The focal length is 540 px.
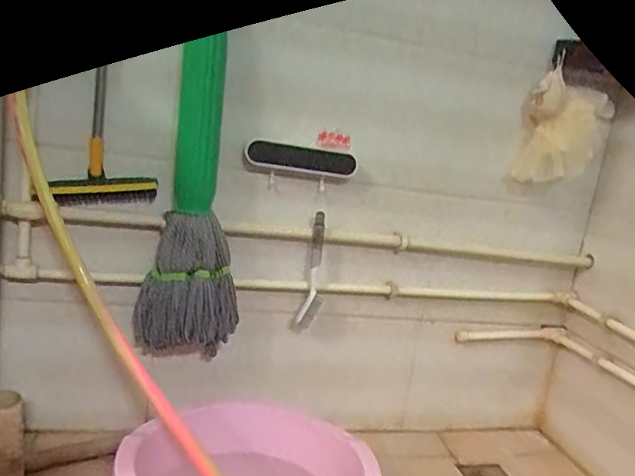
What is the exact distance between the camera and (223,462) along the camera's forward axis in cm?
99.9

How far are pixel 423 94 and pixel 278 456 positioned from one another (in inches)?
30.88

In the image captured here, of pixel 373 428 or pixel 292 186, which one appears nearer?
pixel 292 186

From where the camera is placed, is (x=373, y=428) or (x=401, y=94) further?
(x=373, y=428)

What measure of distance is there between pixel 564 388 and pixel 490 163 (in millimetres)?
608

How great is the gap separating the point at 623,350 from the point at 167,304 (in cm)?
97.5

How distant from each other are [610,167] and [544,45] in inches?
13.04

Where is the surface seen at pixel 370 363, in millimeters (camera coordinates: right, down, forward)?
(125, 296, 1276)

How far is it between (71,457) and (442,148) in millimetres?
972

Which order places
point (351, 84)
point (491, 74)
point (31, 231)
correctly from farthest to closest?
point (491, 74) → point (351, 84) → point (31, 231)

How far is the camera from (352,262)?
115.4 cm

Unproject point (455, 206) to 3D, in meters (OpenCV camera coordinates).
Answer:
(0.309, -0.071, 1.209)

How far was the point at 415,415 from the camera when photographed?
1352 millimetres

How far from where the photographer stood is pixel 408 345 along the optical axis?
1.294m

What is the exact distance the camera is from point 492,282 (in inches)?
50.60

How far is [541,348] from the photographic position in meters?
1.372

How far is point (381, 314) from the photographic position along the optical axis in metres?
1.239

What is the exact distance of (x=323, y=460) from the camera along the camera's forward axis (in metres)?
1.033

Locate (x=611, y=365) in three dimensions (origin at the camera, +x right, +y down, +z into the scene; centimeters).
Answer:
(65.8, 28.6, 121.1)

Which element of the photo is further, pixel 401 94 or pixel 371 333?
pixel 371 333

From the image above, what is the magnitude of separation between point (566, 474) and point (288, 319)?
0.751 meters

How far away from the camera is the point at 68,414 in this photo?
1.215 metres

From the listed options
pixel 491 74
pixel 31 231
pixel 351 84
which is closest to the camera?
pixel 31 231
